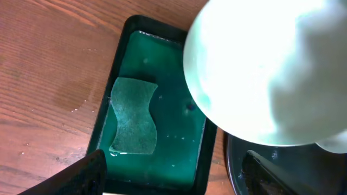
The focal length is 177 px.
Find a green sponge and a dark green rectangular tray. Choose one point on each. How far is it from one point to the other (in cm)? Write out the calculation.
Green sponge: pixel (134, 117), depth: about 29.0 cm
Dark green rectangular tray: pixel (111, 81), depth: about 29.0 cm
Gap in the image plane: about 7.0 cm
Depth gap = 29.0 - 29.0 = 0.0 cm
Straight-line distance = sqrt(gap in the image plane^2 + depth gap^2) = sqrt(7.0^2 + 0.0^2) = 7.0 cm
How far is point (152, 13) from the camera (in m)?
0.327
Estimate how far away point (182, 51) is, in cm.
33.0
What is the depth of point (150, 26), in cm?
31.1
